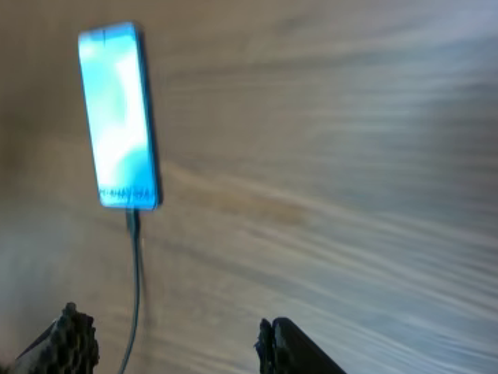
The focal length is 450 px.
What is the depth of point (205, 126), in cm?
35.4
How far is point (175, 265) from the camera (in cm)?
40.4
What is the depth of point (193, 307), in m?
0.402
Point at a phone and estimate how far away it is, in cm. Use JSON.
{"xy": [110, 45], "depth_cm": 38.3}
